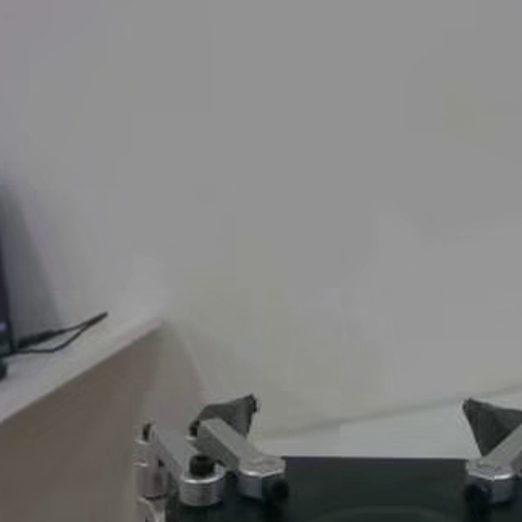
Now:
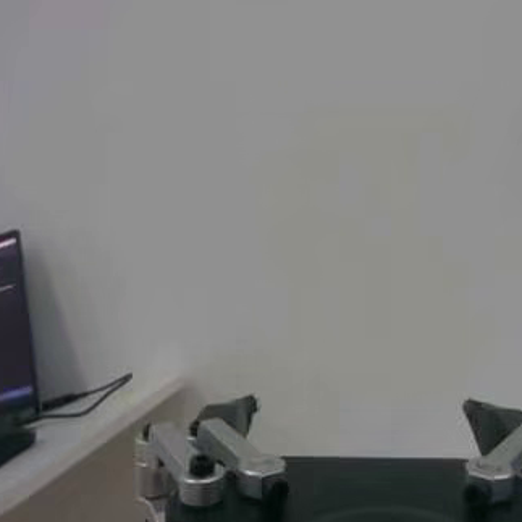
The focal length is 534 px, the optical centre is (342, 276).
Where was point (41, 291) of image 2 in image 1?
[14, 228]
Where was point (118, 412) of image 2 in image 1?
[91, 348]
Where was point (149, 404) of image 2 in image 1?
[126, 340]
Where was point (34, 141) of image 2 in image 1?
[3, 71]
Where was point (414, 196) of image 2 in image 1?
[394, 139]
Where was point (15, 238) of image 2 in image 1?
out of view
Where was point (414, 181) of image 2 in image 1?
[394, 124]
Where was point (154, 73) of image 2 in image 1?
[127, 1]
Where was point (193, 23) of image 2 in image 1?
out of view
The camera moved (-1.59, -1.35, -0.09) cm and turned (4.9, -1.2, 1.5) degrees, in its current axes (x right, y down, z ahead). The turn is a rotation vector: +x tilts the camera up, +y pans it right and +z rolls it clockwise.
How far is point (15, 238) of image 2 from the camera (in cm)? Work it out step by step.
In image 1: out of view, so can't triangulate
Depth by eye ~ 73.5 cm
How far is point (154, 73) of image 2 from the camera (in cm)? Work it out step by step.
In image 1: (127, 1)
Lens distortion: small
Without the rotation = (127, 1) rotated by (-4.9, 1.2, -1.5) degrees = (142, 64)
Disparity in x = 142 - 154 = -12 px
Pixels from centre = 142 - 342 = -200 px
Depth = (focal length * move right - pixels from centre * move ahead) / disparity = (534 * (-1.59) - (-200) * (-0.09)) / (-12) = (-849.06 - 18) / (-12) = -867.06 / (-12) = 72.3 cm
